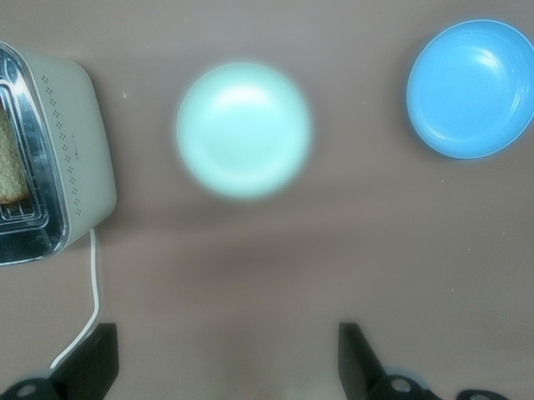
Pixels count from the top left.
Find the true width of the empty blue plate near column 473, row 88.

~7.9in.

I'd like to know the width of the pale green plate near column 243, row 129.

~7.8in.

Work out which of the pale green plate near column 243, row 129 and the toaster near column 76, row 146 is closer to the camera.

The toaster.

